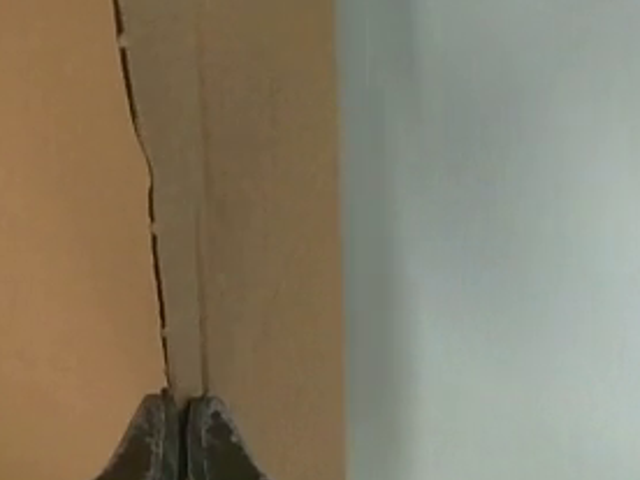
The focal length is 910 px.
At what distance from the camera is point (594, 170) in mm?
209

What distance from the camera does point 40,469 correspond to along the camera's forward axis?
11.26 inches

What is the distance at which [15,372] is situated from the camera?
0.28 metres

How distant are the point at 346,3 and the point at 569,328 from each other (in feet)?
0.30

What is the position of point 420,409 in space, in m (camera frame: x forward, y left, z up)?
(0.241, -0.026, -0.045)

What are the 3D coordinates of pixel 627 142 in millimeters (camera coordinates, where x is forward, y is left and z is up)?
(205, -64, 20)

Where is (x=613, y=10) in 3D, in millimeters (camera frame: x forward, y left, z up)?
(199, -59, 47)

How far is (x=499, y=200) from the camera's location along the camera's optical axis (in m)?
0.22

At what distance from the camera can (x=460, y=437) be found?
9.42 inches

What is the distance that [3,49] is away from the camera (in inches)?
9.62

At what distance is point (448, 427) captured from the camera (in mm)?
240

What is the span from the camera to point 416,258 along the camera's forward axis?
0.23m

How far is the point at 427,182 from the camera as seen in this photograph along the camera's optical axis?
22.3 centimetres
